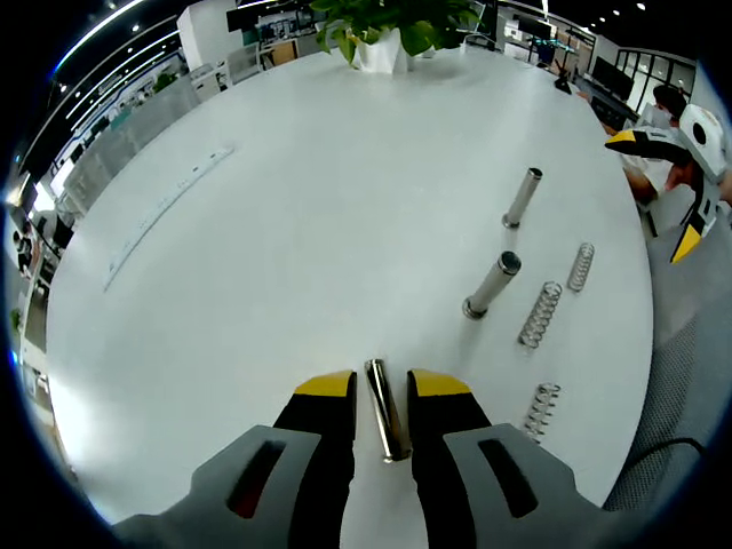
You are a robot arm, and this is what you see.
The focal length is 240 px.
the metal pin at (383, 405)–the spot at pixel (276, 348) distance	76 mm
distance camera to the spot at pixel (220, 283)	166 mm
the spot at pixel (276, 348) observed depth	140 mm
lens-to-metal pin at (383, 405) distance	114 mm
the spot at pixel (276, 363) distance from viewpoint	135 mm
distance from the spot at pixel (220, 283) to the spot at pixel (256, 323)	54 mm
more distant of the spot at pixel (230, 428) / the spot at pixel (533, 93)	The spot at pixel (533, 93)
